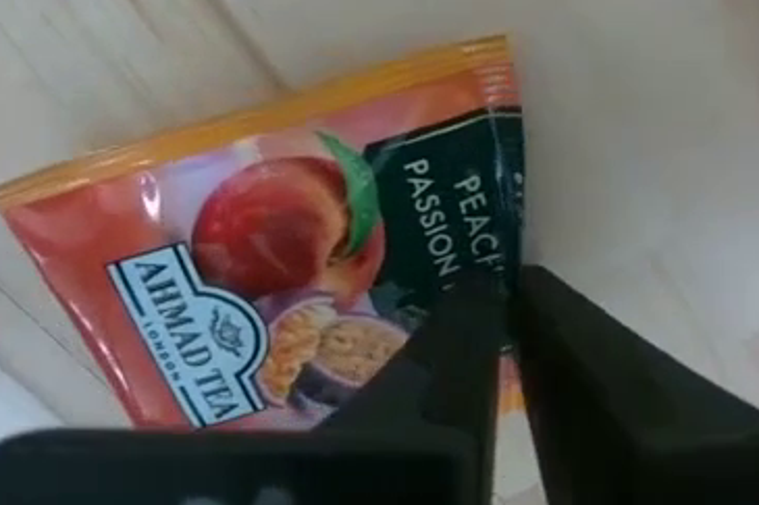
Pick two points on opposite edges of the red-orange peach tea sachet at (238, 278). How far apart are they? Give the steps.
Physical size: about 6.6 cm
Edge pixels: (79, 328), (520, 192)
Size in the image = sqrt((520 - 79)^2 + (328 - 192)^2) = 461 px
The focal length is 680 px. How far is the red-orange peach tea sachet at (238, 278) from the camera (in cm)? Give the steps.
Distance from the camera = focal length * physical size / size in the image = 680 * 6.6 / 461 = 9.7 cm
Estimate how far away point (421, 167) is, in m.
0.09
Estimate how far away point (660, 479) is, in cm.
5.2
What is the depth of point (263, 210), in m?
0.09
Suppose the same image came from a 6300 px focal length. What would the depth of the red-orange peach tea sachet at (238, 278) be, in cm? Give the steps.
Distance from the camera = focal length * physical size / size in the image = 6300 * 6.6 / 461 = 90.2 cm
